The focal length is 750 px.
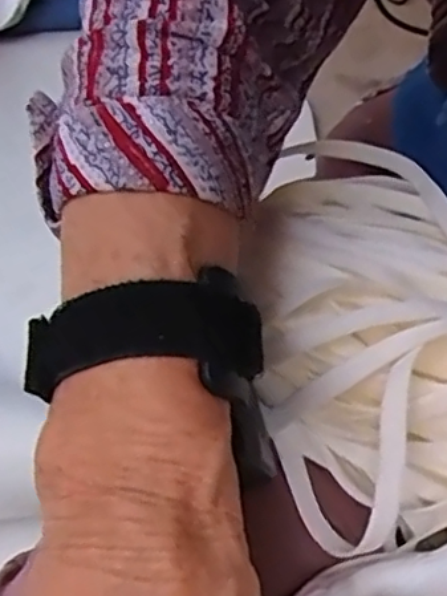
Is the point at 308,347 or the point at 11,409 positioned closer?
the point at 308,347

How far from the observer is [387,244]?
0.28 m

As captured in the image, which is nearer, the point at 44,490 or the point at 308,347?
the point at 44,490

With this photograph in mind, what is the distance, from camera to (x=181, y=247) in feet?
0.67

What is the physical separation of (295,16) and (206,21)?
0.06 m

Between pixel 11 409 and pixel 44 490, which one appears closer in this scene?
pixel 44 490

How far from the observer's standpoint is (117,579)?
17.7 centimetres

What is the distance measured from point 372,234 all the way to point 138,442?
138 mm

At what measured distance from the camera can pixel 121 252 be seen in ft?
0.67

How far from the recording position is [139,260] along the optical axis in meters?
0.20

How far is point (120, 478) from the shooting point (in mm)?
186

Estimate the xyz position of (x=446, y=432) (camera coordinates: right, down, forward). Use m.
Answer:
(0.071, 0.042, 0.244)

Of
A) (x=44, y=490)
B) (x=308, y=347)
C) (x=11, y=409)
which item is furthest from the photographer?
(x=11, y=409)

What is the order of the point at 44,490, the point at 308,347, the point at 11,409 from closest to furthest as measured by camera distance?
the point at 44,490, the point at 308,347, the point at 11,409

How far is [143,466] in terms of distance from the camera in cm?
18.6

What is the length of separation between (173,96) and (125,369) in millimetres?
81

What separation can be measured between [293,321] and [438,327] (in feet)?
0.16

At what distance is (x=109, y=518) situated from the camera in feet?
0.60

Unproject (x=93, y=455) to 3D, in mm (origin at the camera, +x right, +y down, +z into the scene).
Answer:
(-32, 38, 191)

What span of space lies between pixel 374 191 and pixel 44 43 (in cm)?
78.4

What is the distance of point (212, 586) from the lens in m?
0.18

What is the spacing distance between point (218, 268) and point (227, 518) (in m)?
0.07

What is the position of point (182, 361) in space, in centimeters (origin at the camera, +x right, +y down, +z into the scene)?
(-1.0, 1.6, 19.4)
